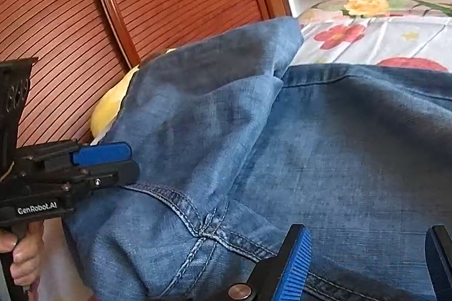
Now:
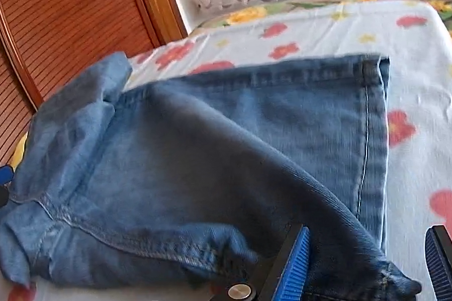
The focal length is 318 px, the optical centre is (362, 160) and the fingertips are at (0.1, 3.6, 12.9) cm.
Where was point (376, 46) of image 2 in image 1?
out of view
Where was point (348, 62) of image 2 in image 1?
out of view
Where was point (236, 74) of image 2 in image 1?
out of view
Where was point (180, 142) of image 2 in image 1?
[410, 154]
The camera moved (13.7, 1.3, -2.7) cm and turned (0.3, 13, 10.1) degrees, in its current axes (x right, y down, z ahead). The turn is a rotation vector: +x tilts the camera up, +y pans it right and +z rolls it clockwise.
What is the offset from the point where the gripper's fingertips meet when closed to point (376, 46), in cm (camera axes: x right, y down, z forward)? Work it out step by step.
In image 1: out of view, so can't triangulate
Estimated depth ≈ 29.3 cm
Right of the camera ≈ 1.4 cm
Down from the camera ≈ -11.0 cm
From the fingertips = (right, down, depth) - fingertips = (1.4, -11.0, 29.3) - (0.1, 3.6, 12.9) = (1.3, -14.6, 16.4) cm
Would closing now pinch that exact spot? no
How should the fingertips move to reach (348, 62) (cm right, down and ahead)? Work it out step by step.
In image 1: out of view, so can't triangulate
Estimated depth ≈ 25.6 cm
Right of the camera ≈ -1.2 cm
Down from the camera ≈ -8.2 cm
From the fingertips = (right, down, depth) - fingertips = (-1.2, -8.2, 25.6) - (0.1, 3.6, 12.9) = (-1.3, -11.8, 12.7) cm
Would closing now pinch that exact spot? no
